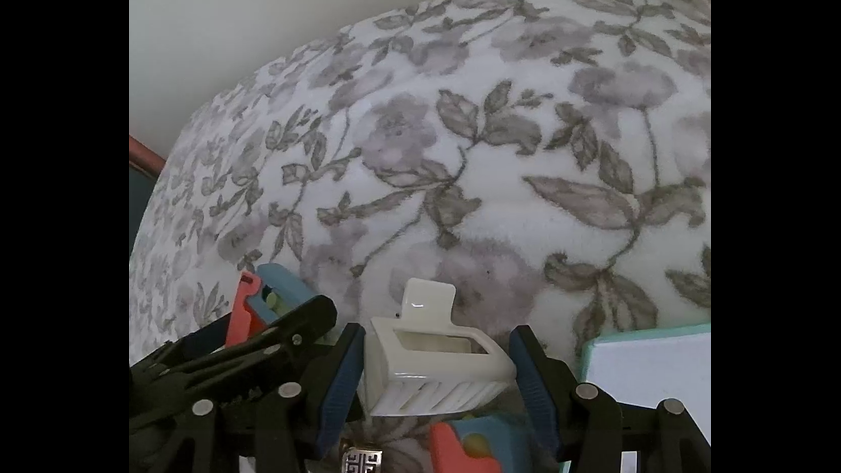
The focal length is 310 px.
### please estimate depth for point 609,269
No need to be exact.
About 5 inches.

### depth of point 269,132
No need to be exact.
It's about 12 inches away.

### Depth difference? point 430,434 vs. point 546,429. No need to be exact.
Roughly 2 inches farther from the camera.

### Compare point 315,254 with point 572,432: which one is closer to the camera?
Closer: point 572,432

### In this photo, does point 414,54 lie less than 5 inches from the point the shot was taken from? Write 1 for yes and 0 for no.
0

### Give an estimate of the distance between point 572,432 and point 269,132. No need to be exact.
Looks like 14 inches.

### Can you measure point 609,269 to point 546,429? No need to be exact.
approx 3 inches

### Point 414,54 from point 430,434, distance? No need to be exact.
11 inches

